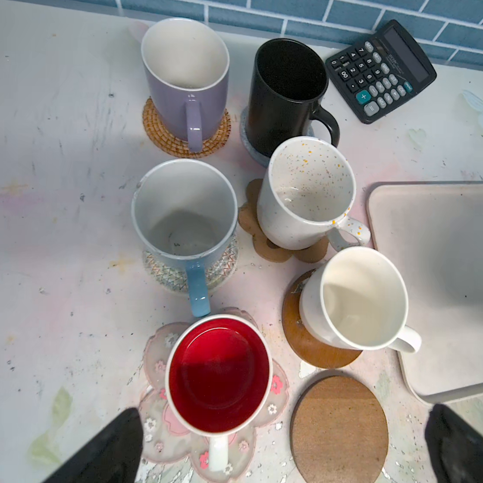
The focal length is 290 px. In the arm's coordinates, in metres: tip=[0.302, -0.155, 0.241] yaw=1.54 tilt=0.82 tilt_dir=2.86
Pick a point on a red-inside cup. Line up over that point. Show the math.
Red-inside cup: pixel (217, 387)
Going straight down, the gripper lands at: (224, 373)
Offset right in the image ~ -0.006 m
Offset up in the image ~ -0.012 m
Image right, in the arm's axes = (cos(yaw), sin(yaw)) = (cos(1.54), sin(1.54)) = (0.031, 1.000)
Image up, in the arm's axes = (-sin(yaw), cos(yaw)) = (-1.000, 0.031)
Move = offset right * image right + offset up * image up = -0.006 * (0.031, 1.000) + (-0.012) * (-1.000, 0.031) = (0.012, -0.006) m
Target = tip + move = (0.302, -0.155) + (0.012, -0.006) = (0.314, -0.161) m
Distance to move = sqrt(0.012**2 + (-0.006)**2) = 0.013 m
Lined up to begin with (within 0.02 m)? 0.013 < 0.02, so yes
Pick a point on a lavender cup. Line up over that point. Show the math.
Lavender cup: pixel (186, 58)
Going straight down, the gripper lands at: (224, 373)
Offset right in the image ~ -0.067 m
Offset up in the image ~ 0.325 m
Image right, in the arm's axes = (cos(yaw), sin(yaw)) = (cos(1.54), sin(1.54)) = (0.031, 1.000)
Image up, in the arm's axes = (-sin(yaw), cos(yaw)) = (-1.000, 0.031)
Move = offset right * image right + offset up * image up = -0.067 * (0.031, 1.000) + 0.325 * (-1.000, 0.031) = (-0.327, -0.057) m
Target = tip + move = (0.302, -0.155) + (-0.327, -0.057) = (-0.025, -0.212) m
Distance to move = sqrt((-0.327)**2 + (-0.057)**2) = 0.332 m
Lined up to begin with (within 0.02 m)? 0.332 >= 0.02, so no
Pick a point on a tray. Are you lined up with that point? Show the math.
Tray: pixel (465, 236)
Going straight down, the gripper lands at: (224, 373)
Offset right in the image ~ 0.350 m
Offset up in the image ~ 0.172 m
Image right, in the arm's axes = (cos(yaw), sin(yaw)) = (cos(1.54), sin(1.54)) = (0.031, 1.000)
Image up, in the arm's axes = (-sin(yaw), cos(yaw)) = (-1.000, 0.031)
Move = offset right * image right + offset up * image up = 0.350 * (0.031, 1.000) + 0.172 * (-1.000, 0.031) = (-0.161, 0.355) m
Target = tip + move = (0.302, -0.155) + (-0.161, 0.355) = (0.141, 0.200) m
Distance to move = sqrt((-0.161)**2 + 0.355**2) = 0.390 m
Lined up (within 0.02 m)? 0.390 >= 0.02, so no
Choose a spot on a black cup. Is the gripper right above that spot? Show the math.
Black cup: pixel (290, 80)
Going straight down, the gripper lands at: (224, 373)
Offset right in the image ~ 0.055 m
Offset up in the image ~ 0.315 m
Image right, in the arm's axes = (cos(yaw), sin(yaw)) = (cos(1.54), sin(1.54)) = (0.031, 1.000)
Image up, in the arm's axes = (-sin(yaw), cos(yaw)) = (-1.000, 0.031)
Move = offset right * image right + offset up * image up = 0.055 * (0.031, 1.000) + 0.315 * (-1.000, 0.031) = (-0.313, 0.065) m
Target = tip + move = (0.302, -0.155) + (-0.313, 0.065) = (-0.011, -0.090) m
Distance to move = sqrt((-0.313)**2 + 0.065**2) = 0.320 m
Lined up (within 0.02 m)? 0.320 >= 0.02, so no
